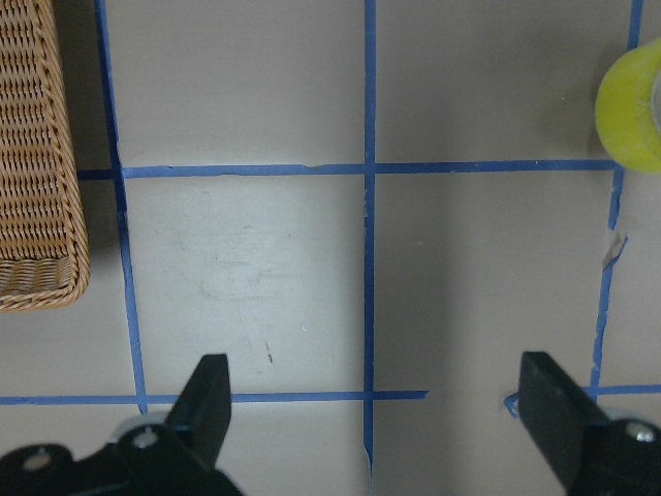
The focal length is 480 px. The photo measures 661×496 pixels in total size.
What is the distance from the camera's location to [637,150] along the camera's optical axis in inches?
15.06

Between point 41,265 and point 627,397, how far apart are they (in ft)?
1.996

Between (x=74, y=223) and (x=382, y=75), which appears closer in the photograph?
(x=74, y=223)

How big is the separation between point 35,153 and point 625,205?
55.4 cm

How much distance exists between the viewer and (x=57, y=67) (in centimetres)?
38.4

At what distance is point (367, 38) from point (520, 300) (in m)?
0.293

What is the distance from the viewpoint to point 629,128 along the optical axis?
38.1 centimetres

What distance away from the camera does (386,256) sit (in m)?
0.477

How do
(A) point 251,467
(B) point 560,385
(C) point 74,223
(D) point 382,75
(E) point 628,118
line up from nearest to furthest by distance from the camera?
(B) point 560,385 → (E) point 628,118 → (C) point 74,223 → (D) point 382,75 → (A) point 251,467

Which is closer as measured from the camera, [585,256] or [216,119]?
[216,119]

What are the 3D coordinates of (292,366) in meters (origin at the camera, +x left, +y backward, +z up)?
(0.048, -0.501, -0.124)

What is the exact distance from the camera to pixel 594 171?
0.460 meters

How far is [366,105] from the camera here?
44.5 centimetres

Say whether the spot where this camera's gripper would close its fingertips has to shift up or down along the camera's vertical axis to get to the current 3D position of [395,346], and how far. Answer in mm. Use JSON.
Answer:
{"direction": "down", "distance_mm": 65}

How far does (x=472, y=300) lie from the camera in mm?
487

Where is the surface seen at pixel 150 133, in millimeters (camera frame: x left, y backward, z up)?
(175, -448, 104)

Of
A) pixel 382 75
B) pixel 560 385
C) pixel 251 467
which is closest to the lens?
pixel 560 385

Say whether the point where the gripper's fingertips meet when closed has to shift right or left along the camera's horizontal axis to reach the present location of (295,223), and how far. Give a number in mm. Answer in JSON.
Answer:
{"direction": "left", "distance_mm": 53}

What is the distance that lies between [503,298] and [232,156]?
300 mm

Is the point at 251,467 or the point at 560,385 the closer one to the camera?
the point at 560,385

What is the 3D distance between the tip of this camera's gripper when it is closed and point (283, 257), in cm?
32.4

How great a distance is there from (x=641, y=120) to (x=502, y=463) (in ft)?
1.228

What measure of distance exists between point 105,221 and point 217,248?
109 millimetres

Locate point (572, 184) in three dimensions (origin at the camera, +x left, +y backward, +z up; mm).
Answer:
(-224, -463, 59)

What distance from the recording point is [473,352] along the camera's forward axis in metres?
0.500

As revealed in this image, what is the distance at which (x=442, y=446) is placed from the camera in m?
0.523

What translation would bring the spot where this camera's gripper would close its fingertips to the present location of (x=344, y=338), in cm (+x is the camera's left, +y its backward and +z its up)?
(0.6, -33.5, -5.6)
